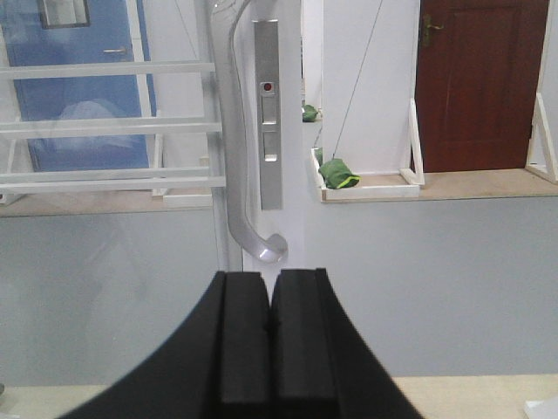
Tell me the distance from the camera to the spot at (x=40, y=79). Somewhere near 0.493 metres.
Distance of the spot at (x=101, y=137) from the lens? Somewhere near 0.522 metres.
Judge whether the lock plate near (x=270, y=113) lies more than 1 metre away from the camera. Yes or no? no
